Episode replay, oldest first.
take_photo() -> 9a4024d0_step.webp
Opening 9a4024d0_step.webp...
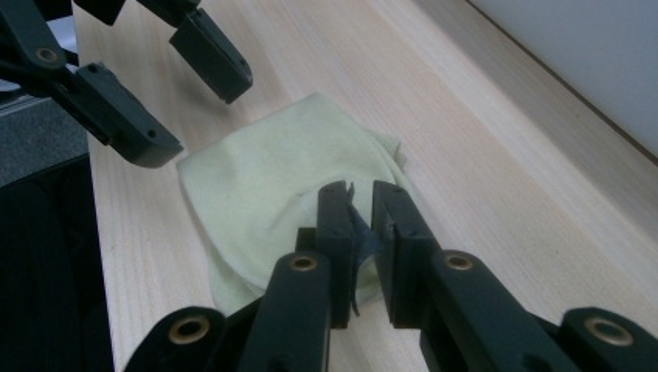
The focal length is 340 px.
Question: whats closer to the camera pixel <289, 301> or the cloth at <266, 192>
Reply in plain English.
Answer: Measured from the camera, the closer of pixel <289, 301> and the cloth at <266, 192> is pixel <289, 301>.

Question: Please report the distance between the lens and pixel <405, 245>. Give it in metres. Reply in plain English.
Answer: Pixel <405, 245> lies at roughly 0.069 m from the camera.

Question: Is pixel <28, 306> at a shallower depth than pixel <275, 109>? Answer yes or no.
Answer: No.

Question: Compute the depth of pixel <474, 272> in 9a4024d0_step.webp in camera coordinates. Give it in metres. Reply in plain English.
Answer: Pixel <474, 272> in 9a4024d0_step.webp sits 0.063 m from the camera.

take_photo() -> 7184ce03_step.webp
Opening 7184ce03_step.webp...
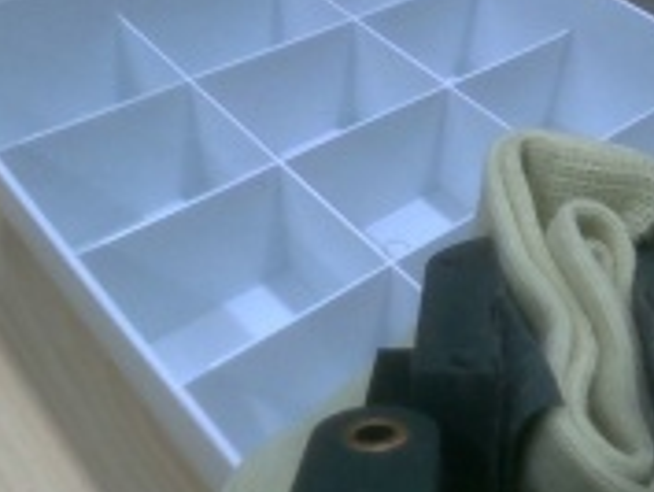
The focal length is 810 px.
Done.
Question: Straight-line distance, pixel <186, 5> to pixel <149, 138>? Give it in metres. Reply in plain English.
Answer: Pixel <186, 5> and pixel <149, 138> sit about 0.075 m from each other.

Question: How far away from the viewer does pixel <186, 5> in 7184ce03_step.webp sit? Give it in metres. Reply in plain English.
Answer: Seen from the camera, pixel <186, 5> in 7184ce03_step.webp lies at a depth of 0.365 m.

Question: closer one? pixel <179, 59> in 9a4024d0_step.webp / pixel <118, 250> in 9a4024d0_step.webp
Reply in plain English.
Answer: Comparing pixel <179, 59> in 9a4024d0_step.webp and pixel <118, 250> in 9a4024d0_step.webp, the smaller distance from the camera belongs to pixel <118, 250> in 9a4024d0_step.webp.

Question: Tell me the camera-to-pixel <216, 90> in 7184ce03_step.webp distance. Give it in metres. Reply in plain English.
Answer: Pixel <216, 90> in 7184ce03_step.webp sits 0.328 m from the camera.

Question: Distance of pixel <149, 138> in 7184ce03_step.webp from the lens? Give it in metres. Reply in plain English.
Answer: The depth of pixel <149, 138> in 7184ce03_step.webp is 0.324 m.

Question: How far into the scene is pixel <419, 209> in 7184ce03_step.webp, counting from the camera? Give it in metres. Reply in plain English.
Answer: The camera sees pixel <419, 209> in 7184ce03_step.webp at a depth of 0.344 m.

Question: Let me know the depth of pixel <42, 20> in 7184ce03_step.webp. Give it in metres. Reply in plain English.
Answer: The distance from the camera to pixel <42, 20> in 7184ce03_step.webp is 0.334 m.

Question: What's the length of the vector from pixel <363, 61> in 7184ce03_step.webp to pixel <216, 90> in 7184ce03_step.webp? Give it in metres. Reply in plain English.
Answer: The distance separating pixel <363, 61> in 7184ce03_step.webp and pixel <216, 90> in 7184ce03_step.webp is roughly 0.066 m.

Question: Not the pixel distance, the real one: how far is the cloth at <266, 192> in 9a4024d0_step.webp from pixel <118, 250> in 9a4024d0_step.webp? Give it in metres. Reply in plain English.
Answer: A string stretched from the cloth at <266, 192> in 9a4024d0_step.webp to pixel <118, 250> in 9a4024d0_step.webp would measure 0.073 m.

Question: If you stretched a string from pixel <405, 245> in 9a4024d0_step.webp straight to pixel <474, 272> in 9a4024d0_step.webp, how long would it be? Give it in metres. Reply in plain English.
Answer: Pixel <474, 272> in 9a4024d0_step.webp lies at a distance from pixel <405, 245> in 9a4024d0_step.webp of about 0.014 m.

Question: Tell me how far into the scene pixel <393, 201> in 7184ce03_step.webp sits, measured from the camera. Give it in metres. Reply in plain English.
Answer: Seen from the camera, pixel <393, 201> in 7184ce03_step.webp lies at a depth of 0.338 m.

